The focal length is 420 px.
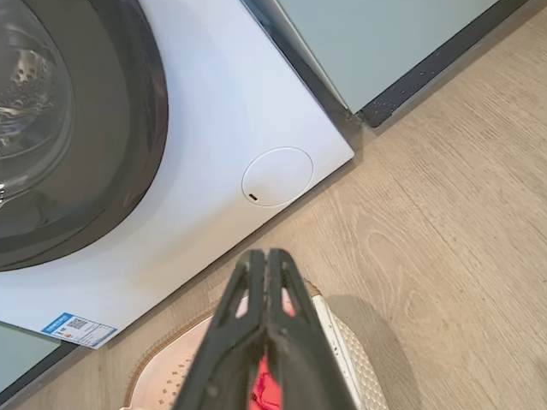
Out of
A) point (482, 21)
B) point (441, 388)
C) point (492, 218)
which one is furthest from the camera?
point (482, 21)

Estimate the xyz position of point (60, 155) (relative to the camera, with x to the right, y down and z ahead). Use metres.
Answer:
(-0.258, -0.060, 0.497)

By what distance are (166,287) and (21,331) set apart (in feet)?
0.859

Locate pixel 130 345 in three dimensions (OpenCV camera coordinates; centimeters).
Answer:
(-27.0, 26.3, 79.0)

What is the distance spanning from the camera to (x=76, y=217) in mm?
536

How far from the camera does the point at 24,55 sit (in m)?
0.434

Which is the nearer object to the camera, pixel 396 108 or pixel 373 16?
pixel 373 16

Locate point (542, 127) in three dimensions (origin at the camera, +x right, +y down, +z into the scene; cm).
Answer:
(34.2, -9.8, 54.0)

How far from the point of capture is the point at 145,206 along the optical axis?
0.593 m

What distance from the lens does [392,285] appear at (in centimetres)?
55.1

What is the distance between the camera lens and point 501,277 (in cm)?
48.1

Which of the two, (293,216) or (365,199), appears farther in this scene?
(293,216)

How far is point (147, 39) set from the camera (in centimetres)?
41.0

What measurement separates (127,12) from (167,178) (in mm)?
237

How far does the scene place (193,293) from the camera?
0.755m

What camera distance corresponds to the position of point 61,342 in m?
0.775

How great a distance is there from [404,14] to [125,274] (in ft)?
1.835

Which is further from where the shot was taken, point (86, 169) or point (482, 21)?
point (482, 21)

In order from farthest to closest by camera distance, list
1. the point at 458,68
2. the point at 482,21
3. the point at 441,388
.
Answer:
the point at 458,68 > the point at 482,21 > the point at 441,388

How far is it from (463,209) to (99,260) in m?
0.524

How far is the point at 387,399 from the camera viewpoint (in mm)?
488

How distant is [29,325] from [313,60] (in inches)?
24.57

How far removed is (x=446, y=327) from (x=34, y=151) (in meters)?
0.529
